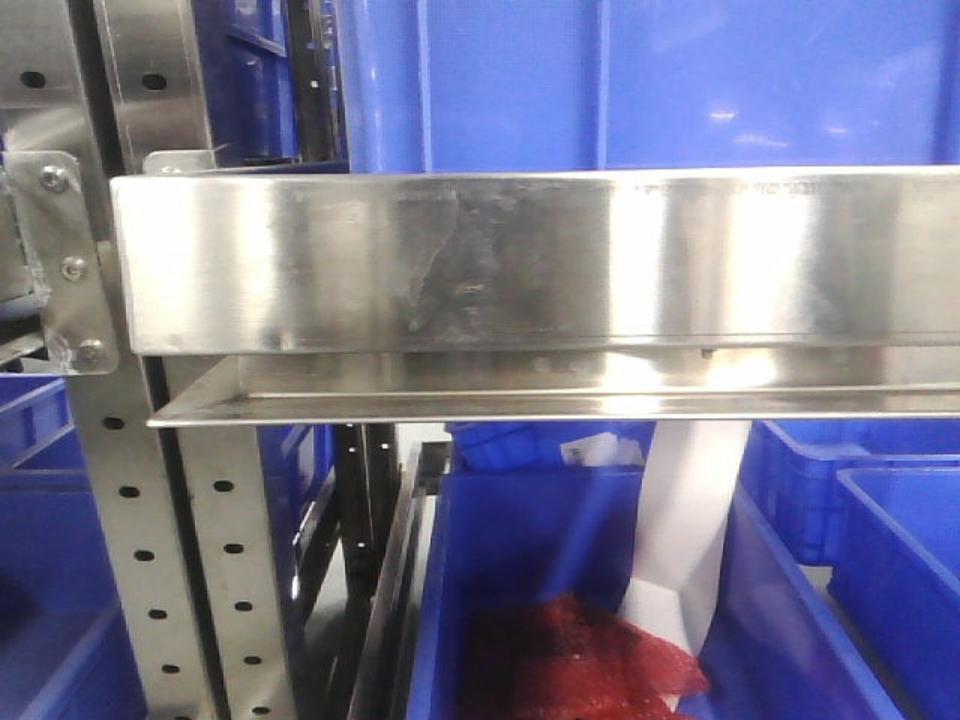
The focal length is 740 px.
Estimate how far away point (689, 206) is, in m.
0.28
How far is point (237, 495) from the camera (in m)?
0.48
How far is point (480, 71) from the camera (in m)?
0.28
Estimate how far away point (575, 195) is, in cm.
27.9
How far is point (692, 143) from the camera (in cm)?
28.9
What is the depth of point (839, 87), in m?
0.28
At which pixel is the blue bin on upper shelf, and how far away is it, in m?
(435, 86), 0.283 m
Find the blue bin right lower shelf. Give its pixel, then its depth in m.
(894, 570), 0.802 m
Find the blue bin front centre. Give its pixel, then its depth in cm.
(60, 596), 93.6 cm
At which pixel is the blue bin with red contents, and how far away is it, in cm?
(485, 539), 92.0 cm
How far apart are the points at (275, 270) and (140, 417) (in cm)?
22.0
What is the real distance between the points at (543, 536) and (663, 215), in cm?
69.2
